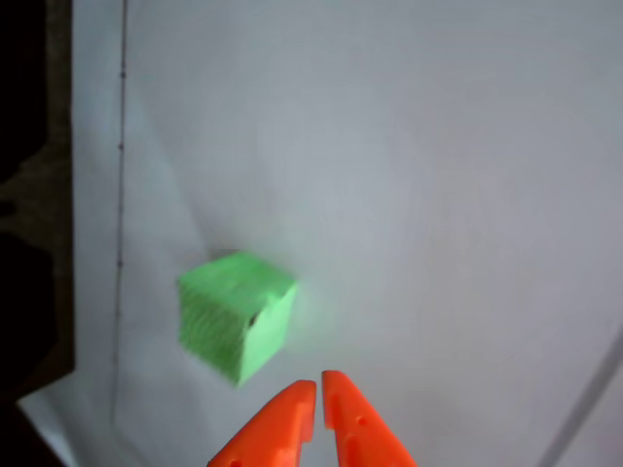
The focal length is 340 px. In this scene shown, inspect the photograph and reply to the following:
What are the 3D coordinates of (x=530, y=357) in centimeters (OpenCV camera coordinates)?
(6.0, 3.2, 9.1)

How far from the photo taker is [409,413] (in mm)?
118

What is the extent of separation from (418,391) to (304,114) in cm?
9.8

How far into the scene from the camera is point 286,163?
0.368ft

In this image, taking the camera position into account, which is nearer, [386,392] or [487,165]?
[487,165]

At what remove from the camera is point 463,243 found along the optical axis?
9.2cm

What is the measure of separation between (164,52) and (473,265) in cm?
12.8

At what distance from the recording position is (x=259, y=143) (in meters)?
0.115

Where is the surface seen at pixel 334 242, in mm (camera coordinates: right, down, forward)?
(8, 2, 112)

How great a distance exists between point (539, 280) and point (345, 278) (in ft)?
0.178

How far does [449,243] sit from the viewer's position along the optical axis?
94 mm

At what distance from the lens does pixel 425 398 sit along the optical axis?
0.112 meters

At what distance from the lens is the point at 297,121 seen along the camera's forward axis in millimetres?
106

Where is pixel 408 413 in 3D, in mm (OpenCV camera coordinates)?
(34, 61, 118)

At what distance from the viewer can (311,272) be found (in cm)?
12.0

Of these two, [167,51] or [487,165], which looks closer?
[487,165]

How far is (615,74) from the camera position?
2.59 inches

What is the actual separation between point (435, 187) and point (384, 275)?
32 mm

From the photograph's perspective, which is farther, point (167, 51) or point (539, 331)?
point (167, 51)
